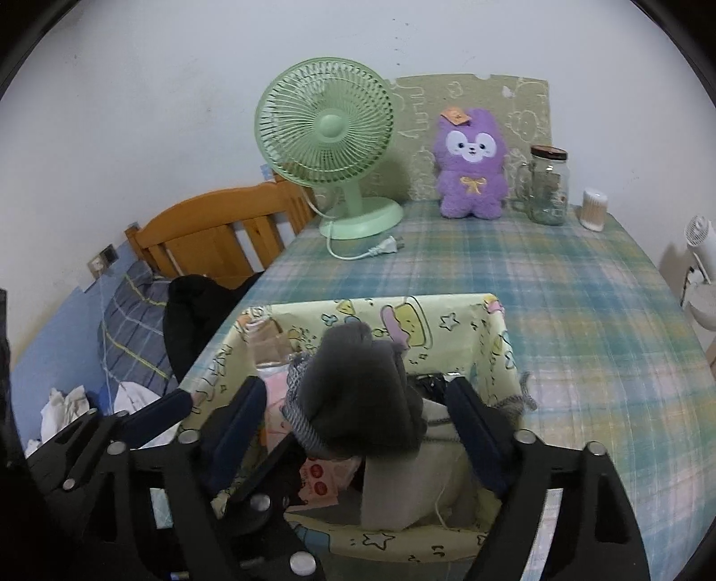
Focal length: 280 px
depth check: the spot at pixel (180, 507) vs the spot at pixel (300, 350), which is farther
spot at pixel (300, 350)
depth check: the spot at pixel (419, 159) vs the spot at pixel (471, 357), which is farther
spot at pixel (419, 159)
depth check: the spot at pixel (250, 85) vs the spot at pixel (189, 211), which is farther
spot at pixel (189, 211)
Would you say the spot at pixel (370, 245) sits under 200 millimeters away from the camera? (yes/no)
no
